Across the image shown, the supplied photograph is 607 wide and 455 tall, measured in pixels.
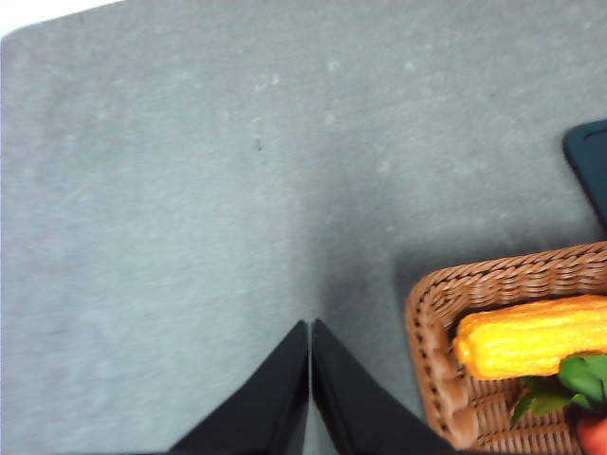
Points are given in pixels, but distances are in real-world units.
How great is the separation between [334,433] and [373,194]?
0.34 metres

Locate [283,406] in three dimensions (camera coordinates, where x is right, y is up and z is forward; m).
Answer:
(-0.006, -0.033, 0.080)

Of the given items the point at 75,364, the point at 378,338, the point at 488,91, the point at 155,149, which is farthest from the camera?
the point at 155,149

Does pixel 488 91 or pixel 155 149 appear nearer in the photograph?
pixel 488 91

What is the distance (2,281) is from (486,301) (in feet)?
1.48

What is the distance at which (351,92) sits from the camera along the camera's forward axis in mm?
468

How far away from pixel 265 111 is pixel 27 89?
0.33m

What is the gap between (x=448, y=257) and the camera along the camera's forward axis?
37.1cm

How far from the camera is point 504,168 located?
1.314 ft

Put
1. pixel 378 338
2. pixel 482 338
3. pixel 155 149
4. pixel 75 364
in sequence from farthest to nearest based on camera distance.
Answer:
pixel 155 149 → pixel 75 364 → pixel 378 338 → pixel 482 338

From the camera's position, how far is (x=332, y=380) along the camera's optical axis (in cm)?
9.0

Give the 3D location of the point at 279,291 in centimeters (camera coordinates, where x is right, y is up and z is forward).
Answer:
(-3.2, -5.7, 38.2)

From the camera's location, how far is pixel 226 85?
0.50 metres

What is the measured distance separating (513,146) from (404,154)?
0.10 meters

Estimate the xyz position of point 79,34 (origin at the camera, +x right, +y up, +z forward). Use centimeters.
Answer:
(-32.0, 26.0, 58.5)

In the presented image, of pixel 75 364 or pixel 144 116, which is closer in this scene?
pixel 75 364

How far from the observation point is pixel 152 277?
40.7 centimetres

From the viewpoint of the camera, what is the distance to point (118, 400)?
36.1 cm

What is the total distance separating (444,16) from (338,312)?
1.190 feet

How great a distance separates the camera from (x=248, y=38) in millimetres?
531

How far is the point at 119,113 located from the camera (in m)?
0.51

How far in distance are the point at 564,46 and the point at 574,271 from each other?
0.914ft

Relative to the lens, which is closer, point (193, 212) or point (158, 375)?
point (158, 375)
